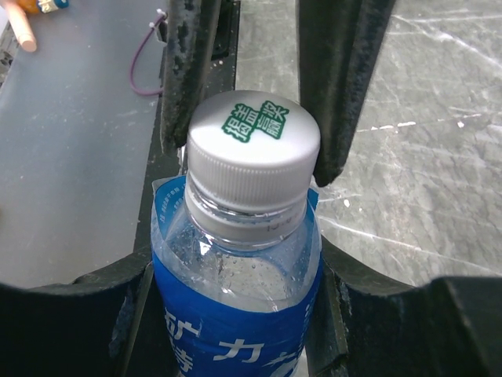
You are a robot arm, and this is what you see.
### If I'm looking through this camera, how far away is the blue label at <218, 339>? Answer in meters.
0.077m

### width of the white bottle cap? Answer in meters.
0.027m

